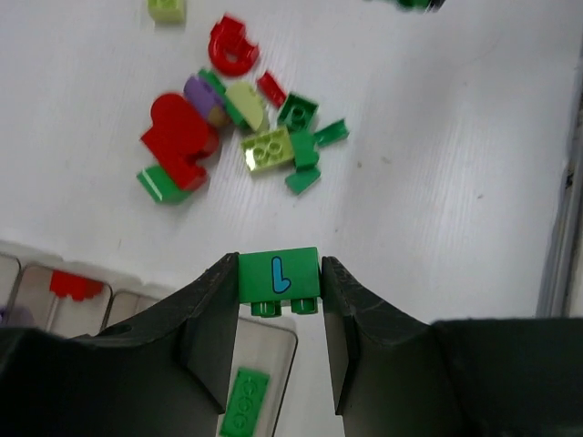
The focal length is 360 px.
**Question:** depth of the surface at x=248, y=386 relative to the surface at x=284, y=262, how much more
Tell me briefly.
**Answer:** 7.7 inches more distance.

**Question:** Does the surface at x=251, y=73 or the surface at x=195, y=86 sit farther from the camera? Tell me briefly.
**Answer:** the surface at x=251, y=73

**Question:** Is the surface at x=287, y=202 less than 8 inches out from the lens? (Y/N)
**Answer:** N

